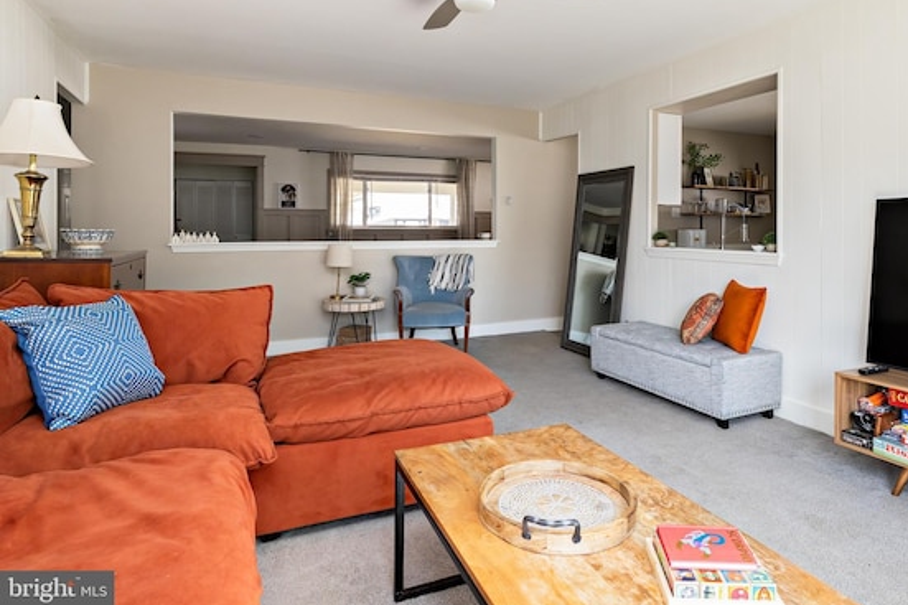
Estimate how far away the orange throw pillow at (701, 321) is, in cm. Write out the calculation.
Endpoints: (714, 292), (685, 345)
Actual size ≈ 39.1 cm
Apparent size = sqrt((714 - 685)^2 + (345 - 292)^2) = 60 px
Focal length ≈ 570 px
Distance from the camera = focal length * actual size / apparent size = 570 * 39.1 / 60 = 371.4 cm
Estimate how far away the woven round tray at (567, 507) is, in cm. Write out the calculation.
Endpoints: (479, 501), (637, 513)
Actual size ≈ 38.3 cm
Apparent size = sqrt((637 - 479)^2 + (513 - 501)^2) = 158 px
Distance from the camera = focal length * actual size / apparent size = 570 * 38.3 / 158 = 138.2 cm
